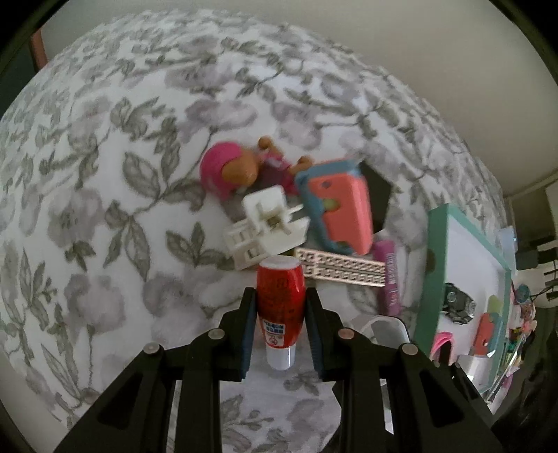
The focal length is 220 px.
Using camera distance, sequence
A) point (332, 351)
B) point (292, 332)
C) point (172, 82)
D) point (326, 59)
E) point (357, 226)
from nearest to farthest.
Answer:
1. point (332, 351)
2. point (292, 332)
3. point (357, 226)
4. point (172, 82)
5. point (326, 59)

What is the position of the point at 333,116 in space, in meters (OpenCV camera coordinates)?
(0.062, -0.136, 0.203)

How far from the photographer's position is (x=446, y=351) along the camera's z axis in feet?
0.52

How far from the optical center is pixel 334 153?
19.0cm

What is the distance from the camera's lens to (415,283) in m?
0.18

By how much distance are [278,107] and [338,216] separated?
0.14 m

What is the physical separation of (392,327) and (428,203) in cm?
17.7

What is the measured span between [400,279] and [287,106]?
0.675ft

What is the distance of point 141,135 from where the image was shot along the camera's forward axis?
5.84 inches

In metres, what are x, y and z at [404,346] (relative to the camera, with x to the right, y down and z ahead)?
(0.049, 0.042, 0.066)

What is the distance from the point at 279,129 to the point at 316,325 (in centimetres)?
17.0

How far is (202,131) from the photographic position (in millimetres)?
163

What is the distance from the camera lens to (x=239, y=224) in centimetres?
14.9

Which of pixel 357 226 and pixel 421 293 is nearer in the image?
pixel 357 226

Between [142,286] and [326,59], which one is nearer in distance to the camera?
[142,286]

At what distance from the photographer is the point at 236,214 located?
0.15 metres

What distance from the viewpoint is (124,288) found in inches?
4.78
